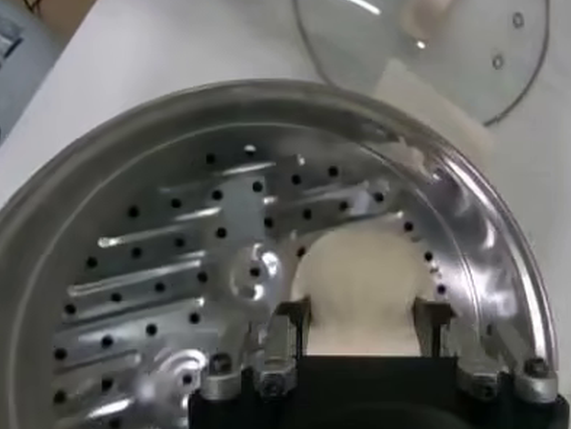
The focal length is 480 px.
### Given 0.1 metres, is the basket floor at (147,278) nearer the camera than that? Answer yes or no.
No.

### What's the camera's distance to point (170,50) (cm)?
45.5 centimetres.

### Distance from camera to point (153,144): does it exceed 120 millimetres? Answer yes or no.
Yes.

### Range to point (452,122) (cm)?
28.0 centimetres.

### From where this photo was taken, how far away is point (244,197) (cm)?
30.4 centimetres.

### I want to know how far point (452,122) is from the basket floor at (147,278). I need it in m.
0.203 metres.

